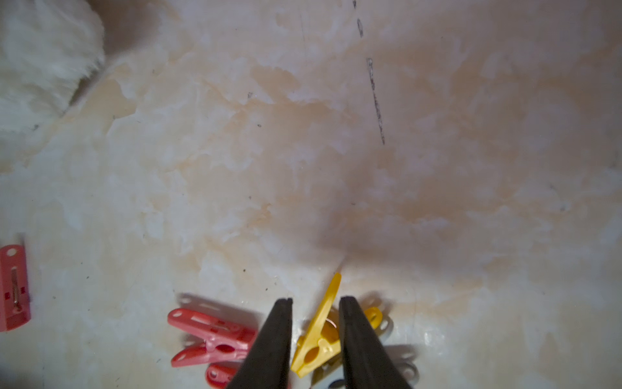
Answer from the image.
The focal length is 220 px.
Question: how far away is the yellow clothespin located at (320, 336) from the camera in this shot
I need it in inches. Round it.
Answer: The depth is 5 inches.

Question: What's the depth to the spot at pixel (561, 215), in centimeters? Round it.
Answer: About 11 centimeters from the camera.

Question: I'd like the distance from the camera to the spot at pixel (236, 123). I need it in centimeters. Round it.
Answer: Around 13 centimeters.

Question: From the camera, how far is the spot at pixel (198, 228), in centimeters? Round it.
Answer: 14 centimeters.

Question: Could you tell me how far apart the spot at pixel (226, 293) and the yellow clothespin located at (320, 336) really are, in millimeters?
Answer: Somewhere around 63 millimeters.

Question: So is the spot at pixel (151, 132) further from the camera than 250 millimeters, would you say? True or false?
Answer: false

